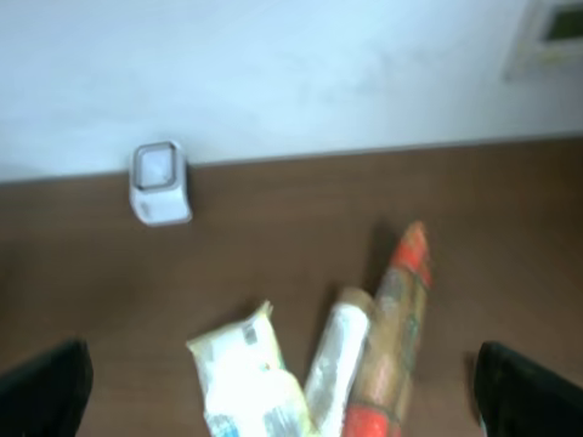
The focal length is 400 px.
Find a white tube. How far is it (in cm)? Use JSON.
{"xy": [339, 357], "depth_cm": 47.7}
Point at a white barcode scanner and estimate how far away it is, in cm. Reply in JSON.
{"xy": [158, 182], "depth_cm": 67.5}
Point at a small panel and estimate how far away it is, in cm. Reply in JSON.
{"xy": [576, 24], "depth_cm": 54.5}
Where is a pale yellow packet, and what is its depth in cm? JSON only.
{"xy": [248, 382], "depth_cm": 46.0}
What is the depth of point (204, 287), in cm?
61.1
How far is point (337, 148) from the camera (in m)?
0.738
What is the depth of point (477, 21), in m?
0.547
